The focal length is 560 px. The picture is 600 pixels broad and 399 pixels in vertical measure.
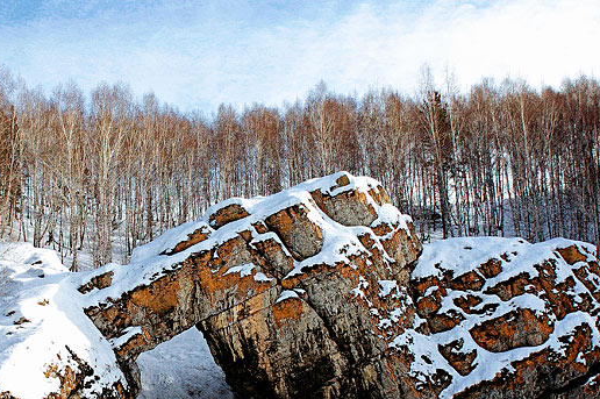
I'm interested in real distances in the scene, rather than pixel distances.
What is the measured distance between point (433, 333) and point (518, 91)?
2886 centimetres

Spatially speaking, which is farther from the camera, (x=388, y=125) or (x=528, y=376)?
(x=388, y=125)

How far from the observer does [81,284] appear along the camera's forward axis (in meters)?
20.1

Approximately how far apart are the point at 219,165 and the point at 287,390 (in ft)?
93.6

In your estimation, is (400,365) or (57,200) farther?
(57,200)

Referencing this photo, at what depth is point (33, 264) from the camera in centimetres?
2815

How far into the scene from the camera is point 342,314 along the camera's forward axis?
66.3 ft

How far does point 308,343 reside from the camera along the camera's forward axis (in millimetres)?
19772

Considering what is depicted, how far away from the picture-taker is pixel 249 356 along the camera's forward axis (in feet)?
64.0

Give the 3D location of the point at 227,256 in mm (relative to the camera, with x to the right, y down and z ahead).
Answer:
(-2666, 2077, 20055)

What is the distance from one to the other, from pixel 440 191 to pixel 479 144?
17.7ft

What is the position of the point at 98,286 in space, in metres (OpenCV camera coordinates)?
(-7.52, 3.24, 19.77)

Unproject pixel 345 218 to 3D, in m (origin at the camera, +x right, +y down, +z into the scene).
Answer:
(1.63, 0.79, 22.42)

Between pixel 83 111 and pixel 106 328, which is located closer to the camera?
pixel 106 328

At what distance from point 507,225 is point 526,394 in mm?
25173

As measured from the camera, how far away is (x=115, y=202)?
137 ft

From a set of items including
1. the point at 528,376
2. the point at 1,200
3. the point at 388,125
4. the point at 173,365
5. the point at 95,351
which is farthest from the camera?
the point at 388,125

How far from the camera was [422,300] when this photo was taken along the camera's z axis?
22258 millimetres

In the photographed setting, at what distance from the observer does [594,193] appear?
3773cm

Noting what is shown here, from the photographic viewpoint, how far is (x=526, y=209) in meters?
40.5

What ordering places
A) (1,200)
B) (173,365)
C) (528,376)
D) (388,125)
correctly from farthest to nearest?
(388,125) → (1,200) → (173,365) → (528,376)

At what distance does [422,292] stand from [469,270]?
6.89 ft

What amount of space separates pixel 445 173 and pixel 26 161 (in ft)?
101
